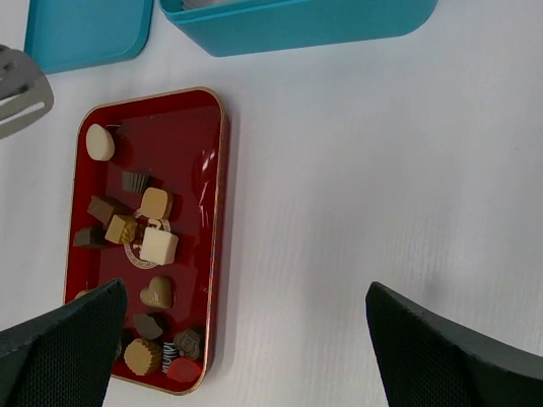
1. Turned upside down, would this picture show the tan square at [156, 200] on the gripper's right?
yes
2. If I crop the image to keep only what lies left of the gripper, will the tan square still be in the crop?
yes
